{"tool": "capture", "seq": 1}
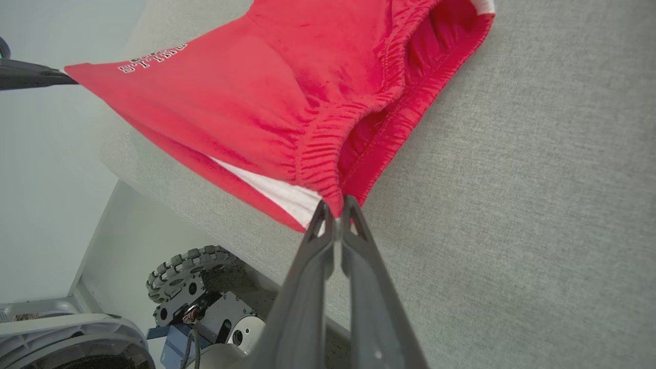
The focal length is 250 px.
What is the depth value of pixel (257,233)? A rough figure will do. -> approximately 239mm
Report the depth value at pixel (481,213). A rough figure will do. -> approximately 162mm
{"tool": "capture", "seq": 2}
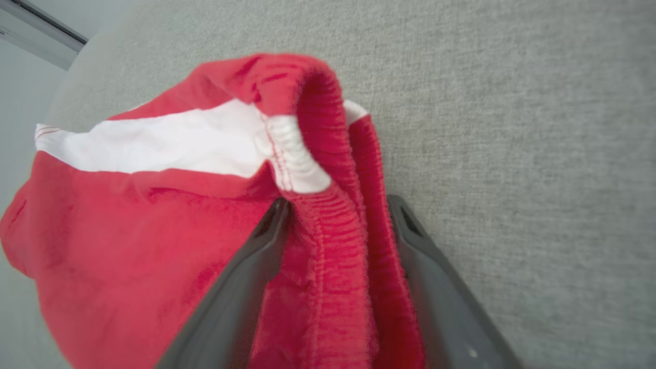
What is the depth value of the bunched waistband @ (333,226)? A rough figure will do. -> approximately 82mm
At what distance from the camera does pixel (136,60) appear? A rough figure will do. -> approximately 240mm
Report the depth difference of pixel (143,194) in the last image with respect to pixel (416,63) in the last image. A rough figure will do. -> approximately 44mm
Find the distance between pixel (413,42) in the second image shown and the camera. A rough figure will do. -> approximately 109mm
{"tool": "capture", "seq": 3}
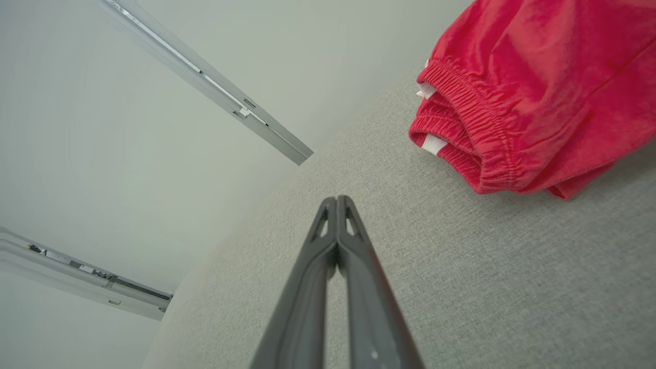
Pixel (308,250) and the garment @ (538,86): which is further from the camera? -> the garment @ (538,86)
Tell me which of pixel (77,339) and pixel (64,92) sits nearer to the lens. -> pixel (64,92)
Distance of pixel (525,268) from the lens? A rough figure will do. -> approximately 145mm
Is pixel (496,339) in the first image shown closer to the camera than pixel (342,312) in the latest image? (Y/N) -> Y
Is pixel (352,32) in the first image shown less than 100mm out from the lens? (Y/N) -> N
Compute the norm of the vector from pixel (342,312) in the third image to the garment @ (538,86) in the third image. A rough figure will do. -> approximately 208mm
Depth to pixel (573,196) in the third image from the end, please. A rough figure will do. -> approximately 143mm
